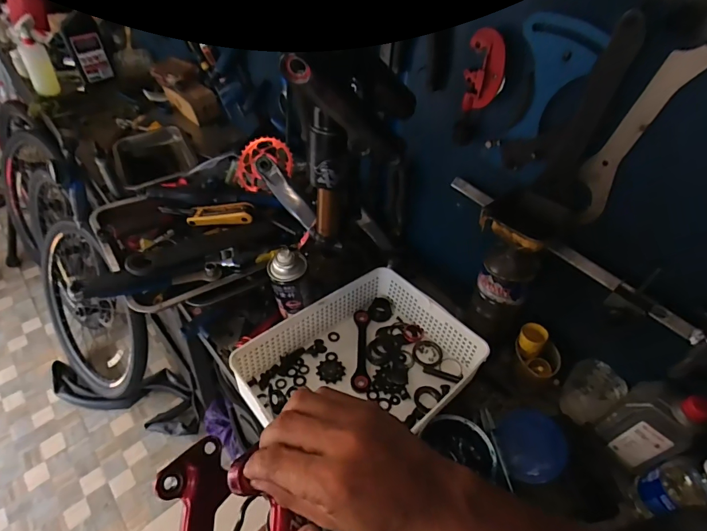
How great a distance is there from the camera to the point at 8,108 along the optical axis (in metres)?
1.82

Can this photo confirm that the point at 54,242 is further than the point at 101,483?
Yes

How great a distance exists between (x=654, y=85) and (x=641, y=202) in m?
0.12

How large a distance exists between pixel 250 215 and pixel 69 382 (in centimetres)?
131.1

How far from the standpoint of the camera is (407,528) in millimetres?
261

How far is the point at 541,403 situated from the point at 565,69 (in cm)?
49.4

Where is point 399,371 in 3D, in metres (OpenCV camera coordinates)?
(0.075, 0.174, 0.667)

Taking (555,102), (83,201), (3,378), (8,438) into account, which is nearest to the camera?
(555,102)

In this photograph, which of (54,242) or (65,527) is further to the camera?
(54,242)

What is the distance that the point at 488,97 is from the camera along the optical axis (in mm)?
540

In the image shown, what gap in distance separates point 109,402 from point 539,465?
5.016ft

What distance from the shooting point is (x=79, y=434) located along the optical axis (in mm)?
1444

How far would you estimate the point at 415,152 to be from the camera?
2.301ft

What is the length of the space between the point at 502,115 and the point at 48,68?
4.719 feet

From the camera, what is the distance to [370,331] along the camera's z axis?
0.74 meters

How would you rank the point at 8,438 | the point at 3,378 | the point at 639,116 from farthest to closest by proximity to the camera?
the point at 3,378 → the point at 8,438 → the point at 639,116

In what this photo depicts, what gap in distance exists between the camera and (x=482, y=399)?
65.8 centimetres

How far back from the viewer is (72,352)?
159.8cm

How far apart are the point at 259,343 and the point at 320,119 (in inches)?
13.58

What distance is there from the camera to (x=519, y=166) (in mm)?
548

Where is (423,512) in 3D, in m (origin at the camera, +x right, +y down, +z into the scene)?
(0.045, 0.159, 0.263)

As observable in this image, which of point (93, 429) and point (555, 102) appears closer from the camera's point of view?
point (555, 102)

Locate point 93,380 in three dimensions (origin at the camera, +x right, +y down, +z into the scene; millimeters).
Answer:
(-1008, 445, 1579)
